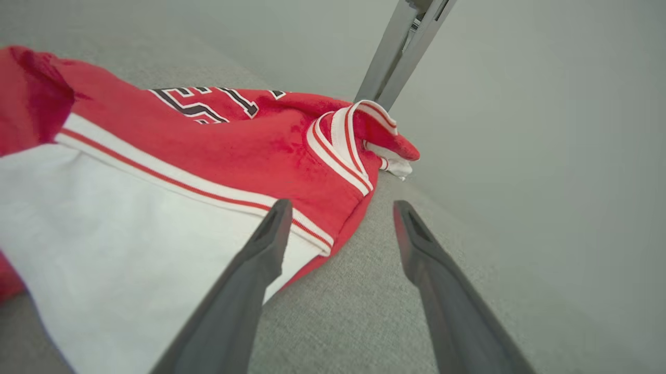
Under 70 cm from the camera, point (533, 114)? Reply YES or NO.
YES
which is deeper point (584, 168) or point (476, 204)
Probably point (476, 204).
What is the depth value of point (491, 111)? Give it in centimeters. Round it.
43 cm.
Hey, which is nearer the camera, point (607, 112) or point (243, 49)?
Closer: point (607, 112)
